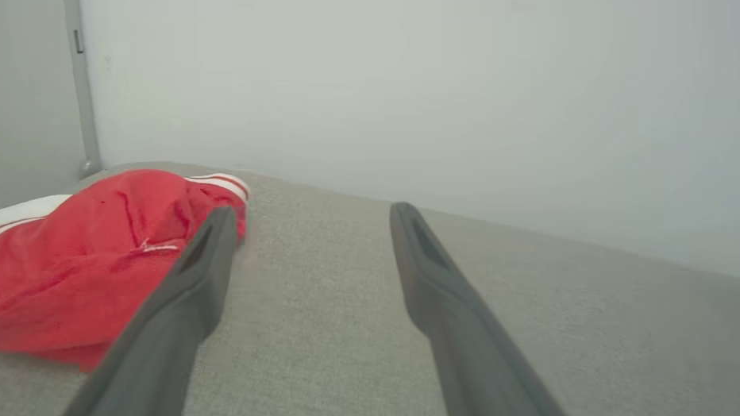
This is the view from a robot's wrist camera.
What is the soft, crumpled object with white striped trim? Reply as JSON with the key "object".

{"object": "red garment"}

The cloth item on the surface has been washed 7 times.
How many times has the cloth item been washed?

7 times

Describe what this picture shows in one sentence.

A gripper with two dark fingers reaches over a grey surface where a crumpled red garment with white trim lies to the left, in front of a pale wall.

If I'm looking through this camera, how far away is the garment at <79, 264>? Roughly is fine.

Approximately 8 inches.

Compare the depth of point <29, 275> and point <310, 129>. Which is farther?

Point <310, 129>.

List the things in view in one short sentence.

In view are a red and white garment, two dark gripper fingers, a grey surface and a pale wall.

